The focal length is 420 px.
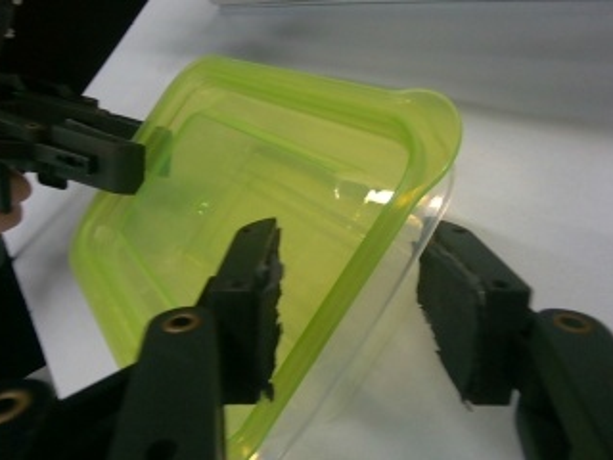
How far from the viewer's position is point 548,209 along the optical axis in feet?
0.409

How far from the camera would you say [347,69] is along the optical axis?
0.675 feet

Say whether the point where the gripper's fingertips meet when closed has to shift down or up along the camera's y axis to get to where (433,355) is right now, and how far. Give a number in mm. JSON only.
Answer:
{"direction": "down", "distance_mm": 32}

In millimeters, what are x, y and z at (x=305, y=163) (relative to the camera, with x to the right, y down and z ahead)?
(0, -27, 172)

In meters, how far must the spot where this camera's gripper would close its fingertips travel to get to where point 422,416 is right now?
0.055

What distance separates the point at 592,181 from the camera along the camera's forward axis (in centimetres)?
12.0

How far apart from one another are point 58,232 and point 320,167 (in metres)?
0.258

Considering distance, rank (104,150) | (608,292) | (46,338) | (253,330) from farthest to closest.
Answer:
(46,338), (104,150), (608,292), (253,330)

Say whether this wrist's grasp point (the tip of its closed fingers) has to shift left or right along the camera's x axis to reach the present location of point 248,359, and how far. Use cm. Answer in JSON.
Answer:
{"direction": "left", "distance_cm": 2.2}

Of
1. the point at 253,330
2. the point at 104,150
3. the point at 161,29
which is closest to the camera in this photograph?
the point at 253,330

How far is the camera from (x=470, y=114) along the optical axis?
0.154 m

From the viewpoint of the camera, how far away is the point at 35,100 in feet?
0.686

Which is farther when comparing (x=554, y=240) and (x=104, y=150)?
(x=104, y=150)

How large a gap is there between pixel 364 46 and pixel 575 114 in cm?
10.8

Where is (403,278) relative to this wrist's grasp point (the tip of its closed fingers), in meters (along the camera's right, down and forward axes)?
(0.019, 0.009, 0.018)

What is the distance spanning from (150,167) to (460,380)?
175 millimetres

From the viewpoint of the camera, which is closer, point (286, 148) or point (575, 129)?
point (575, 129)

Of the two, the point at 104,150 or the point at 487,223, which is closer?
the point at 487,223

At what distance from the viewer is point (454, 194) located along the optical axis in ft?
0.477

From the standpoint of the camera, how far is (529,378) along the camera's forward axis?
0.066 metres

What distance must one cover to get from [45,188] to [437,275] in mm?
405

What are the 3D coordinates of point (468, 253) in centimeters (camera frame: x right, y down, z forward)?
(3.2, 0.5, 8.1)

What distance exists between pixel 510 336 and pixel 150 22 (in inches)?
17.51

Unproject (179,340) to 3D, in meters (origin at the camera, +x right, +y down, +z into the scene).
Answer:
(-0.020, 0.017, 0.065)

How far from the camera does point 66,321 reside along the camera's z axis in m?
0.266

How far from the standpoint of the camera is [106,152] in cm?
17.5

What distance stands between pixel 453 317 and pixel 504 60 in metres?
0.120
